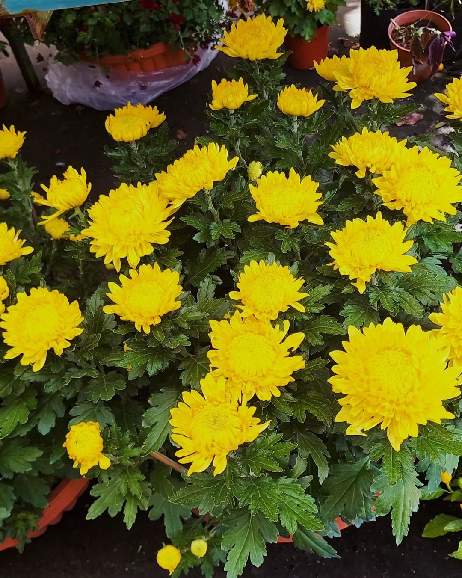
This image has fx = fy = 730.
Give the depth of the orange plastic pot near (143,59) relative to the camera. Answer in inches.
70.2 inches, roughly.

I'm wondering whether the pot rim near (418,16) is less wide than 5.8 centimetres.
no

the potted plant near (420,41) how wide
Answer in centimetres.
About 15.7 centimetres across.

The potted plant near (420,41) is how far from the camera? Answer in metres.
About 1.687 metres from the camera.

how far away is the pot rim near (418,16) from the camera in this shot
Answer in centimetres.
Estimated at 179.8 centimetres.

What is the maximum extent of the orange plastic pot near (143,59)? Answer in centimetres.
around 25.7 centimetres

